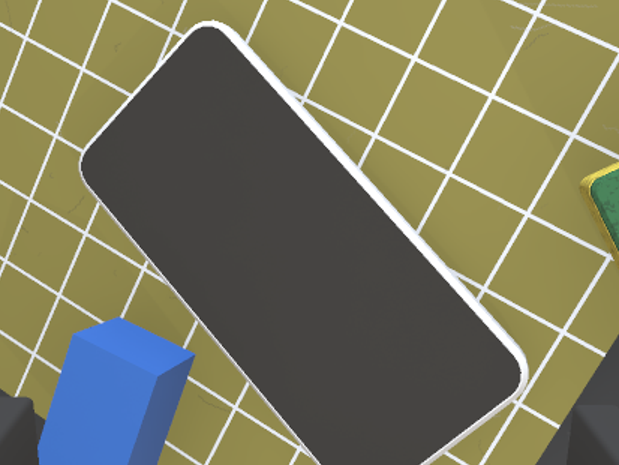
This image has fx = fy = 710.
How far does the hand need to go straight ahead to be even with the block located at 113,408? (in mm) Return JSON.
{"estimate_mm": 94}
Which way is the block located at 113,408 from the fingertips, left or right, and how far? (in mm) Return JSON. Positive means right.
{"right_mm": -59}
What left-right and up-down translation of the end effector aligns it with the surface at 119,222, leaving depth alone? (in mm) Return JSON. Use signs: + is right and up.
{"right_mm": -61, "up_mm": 8}
The phone closer than 40 millimetres to the fingertips? Return JSON.
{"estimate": false}
Is the fingertip distance to the surface at 281,368 shorter than 80 millimetres? Return JSON.
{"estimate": false}
